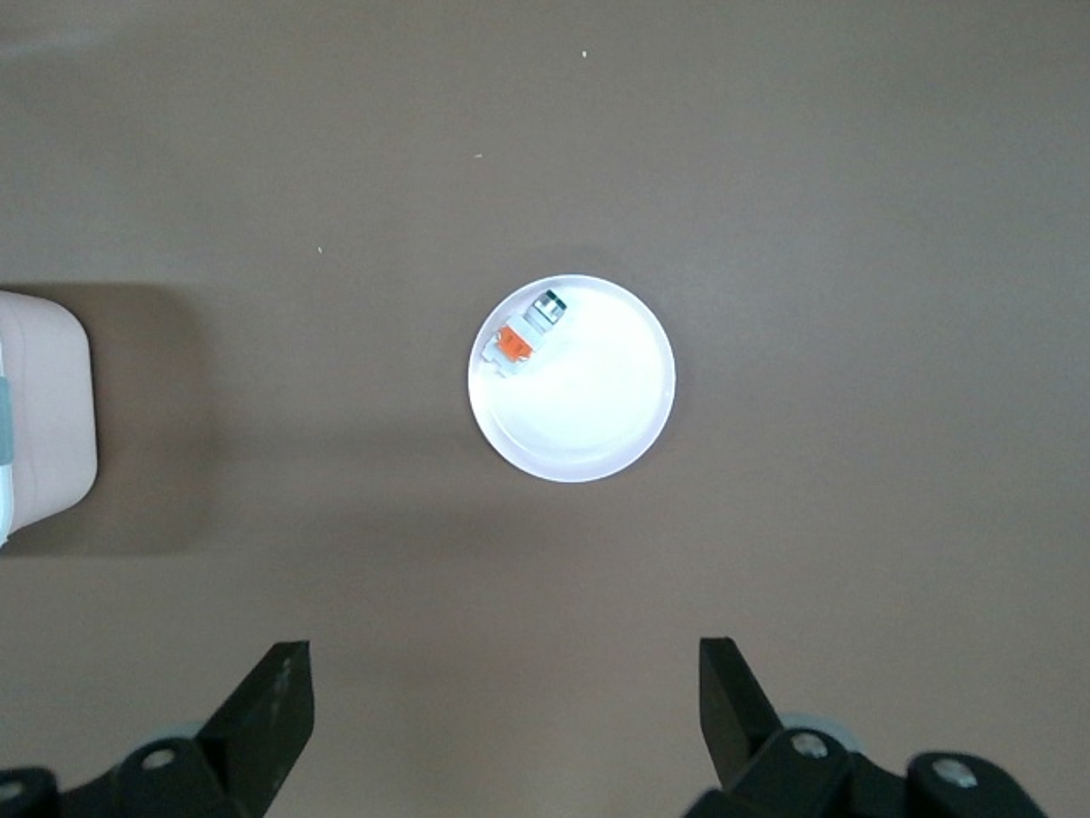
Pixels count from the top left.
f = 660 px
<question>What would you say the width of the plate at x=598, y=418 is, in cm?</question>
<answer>18.7 cm</answer>
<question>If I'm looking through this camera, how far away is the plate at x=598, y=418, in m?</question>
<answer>0.606 m</answer>
